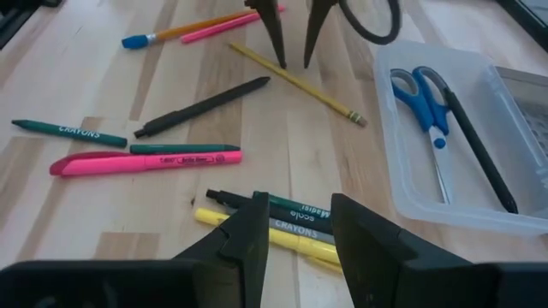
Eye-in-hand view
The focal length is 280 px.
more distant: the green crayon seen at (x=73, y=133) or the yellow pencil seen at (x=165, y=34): the yellow pencil
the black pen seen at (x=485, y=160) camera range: 26 centimeters
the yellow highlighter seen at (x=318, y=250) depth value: 19 centimeters
